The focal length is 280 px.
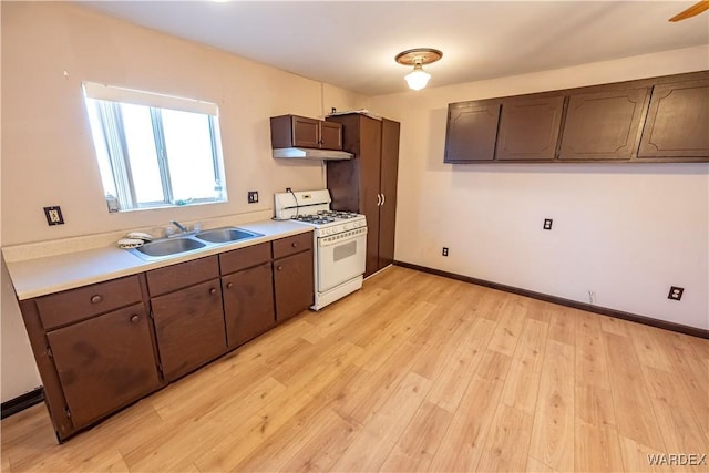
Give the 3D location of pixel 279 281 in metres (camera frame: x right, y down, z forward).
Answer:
(-0.65, 0.39, 2.45)

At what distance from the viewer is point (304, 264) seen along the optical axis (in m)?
2.66

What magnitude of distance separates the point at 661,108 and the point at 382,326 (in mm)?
2832

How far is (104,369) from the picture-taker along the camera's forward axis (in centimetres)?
154

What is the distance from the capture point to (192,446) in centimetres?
149

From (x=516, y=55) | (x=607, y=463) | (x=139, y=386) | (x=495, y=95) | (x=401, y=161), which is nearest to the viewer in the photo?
(x=607, y=463)

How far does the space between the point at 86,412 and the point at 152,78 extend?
7.02ft

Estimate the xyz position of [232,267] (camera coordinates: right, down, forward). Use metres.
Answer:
(-0.89, 0.23, 2.06)

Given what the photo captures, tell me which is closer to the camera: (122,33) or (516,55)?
(122,33)

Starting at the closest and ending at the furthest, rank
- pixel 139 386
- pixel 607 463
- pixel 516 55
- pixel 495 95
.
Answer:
1. pixel 607 463
2. pixel 139 386
3. pixel 516 55
4. pixel 495 95

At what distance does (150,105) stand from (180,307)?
1.46m

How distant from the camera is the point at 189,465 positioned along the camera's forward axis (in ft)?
4.58

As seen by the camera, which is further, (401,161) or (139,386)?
(401,161)

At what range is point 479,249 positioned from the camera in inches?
136

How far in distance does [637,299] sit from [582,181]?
1.23 metres

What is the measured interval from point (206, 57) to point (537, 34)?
98.5 inches

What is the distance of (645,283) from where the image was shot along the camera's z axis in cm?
262

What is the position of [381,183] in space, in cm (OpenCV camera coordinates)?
(34, -67, 358)

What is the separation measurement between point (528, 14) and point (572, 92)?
113 cm

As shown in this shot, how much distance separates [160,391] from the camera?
1.84 m

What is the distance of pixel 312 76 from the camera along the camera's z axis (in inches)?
121

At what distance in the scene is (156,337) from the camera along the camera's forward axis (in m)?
1.72
